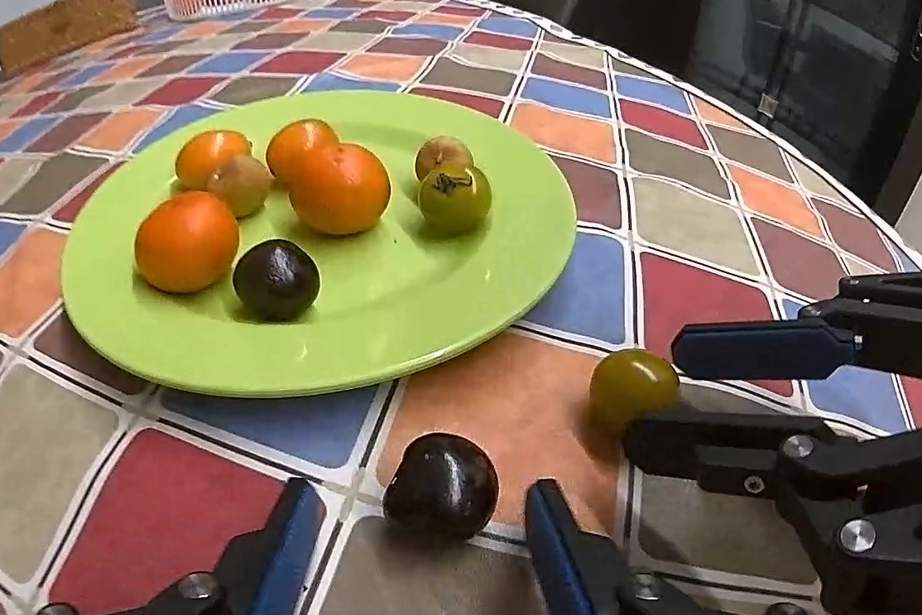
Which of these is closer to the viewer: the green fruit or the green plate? The green fruit.
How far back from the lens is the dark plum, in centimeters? 11.5 cm.
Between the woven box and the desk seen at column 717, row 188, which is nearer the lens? The desk.
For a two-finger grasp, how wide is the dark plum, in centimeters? 2.5 cm.
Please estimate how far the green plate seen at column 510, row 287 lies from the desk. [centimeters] 20.2 cm.
